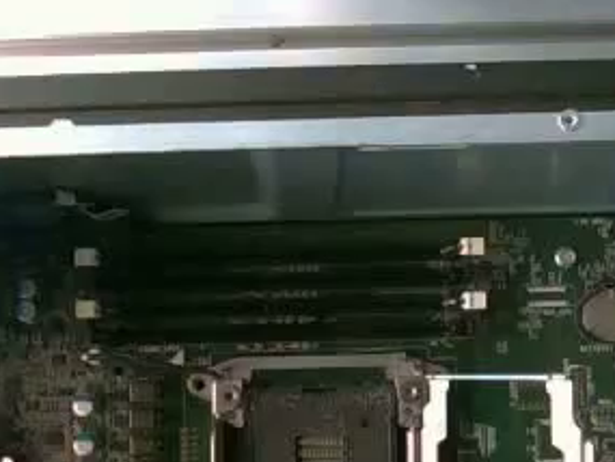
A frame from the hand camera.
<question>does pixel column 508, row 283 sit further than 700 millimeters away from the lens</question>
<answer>no</answer>
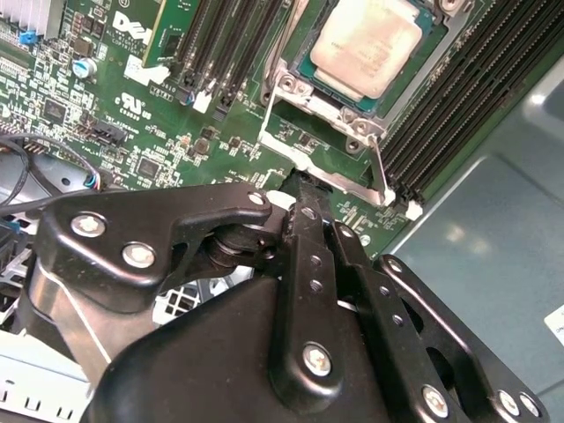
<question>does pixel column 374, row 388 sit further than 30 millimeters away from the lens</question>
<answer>yes</answer>
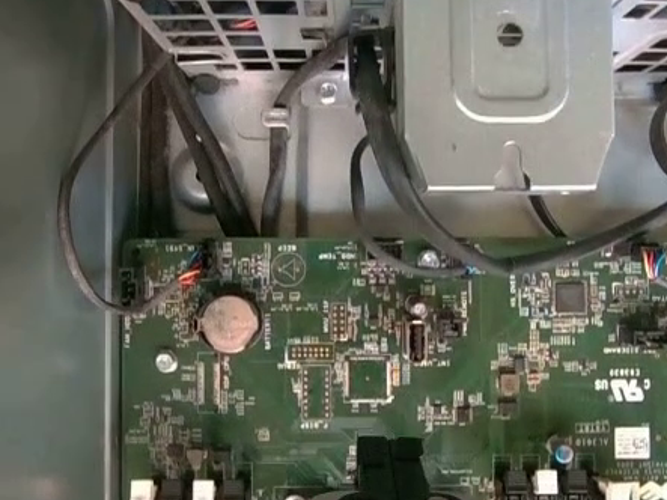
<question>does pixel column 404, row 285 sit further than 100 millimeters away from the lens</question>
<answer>yes</answer>
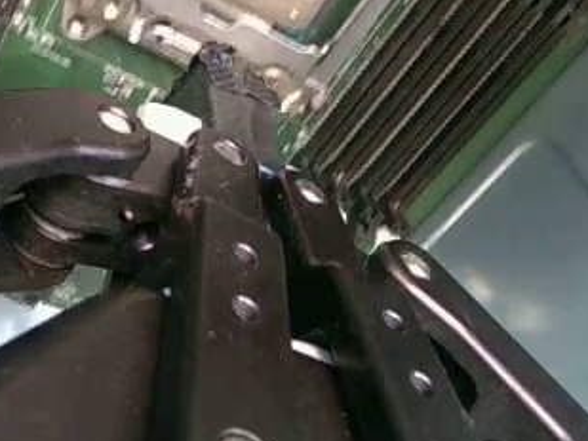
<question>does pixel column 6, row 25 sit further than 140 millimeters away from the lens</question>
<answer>yes</answer>
